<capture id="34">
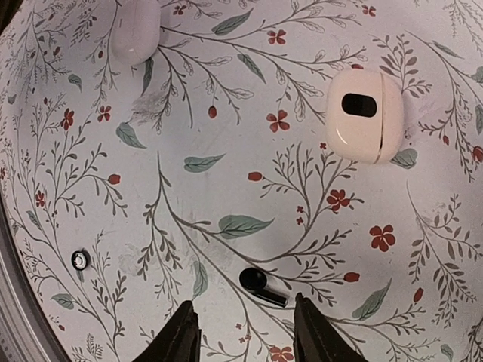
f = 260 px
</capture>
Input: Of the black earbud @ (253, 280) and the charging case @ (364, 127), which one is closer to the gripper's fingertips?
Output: The black earbud
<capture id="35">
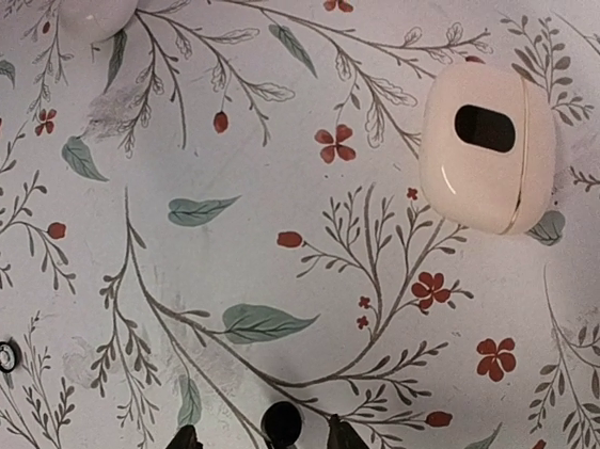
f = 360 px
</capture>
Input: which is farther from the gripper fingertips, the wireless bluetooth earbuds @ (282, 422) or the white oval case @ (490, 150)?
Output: The white oval case
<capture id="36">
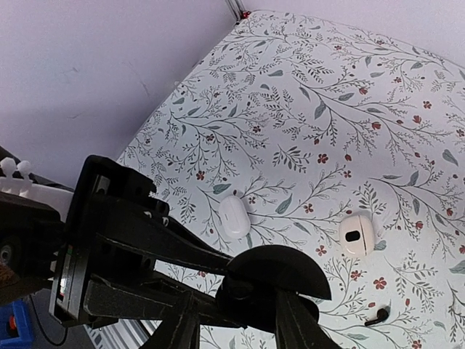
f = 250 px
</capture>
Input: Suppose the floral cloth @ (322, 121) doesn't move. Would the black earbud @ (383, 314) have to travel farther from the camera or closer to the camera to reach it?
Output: Farther
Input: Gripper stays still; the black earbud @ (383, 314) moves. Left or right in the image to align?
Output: Left
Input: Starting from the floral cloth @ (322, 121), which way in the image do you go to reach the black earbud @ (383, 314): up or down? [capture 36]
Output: Down
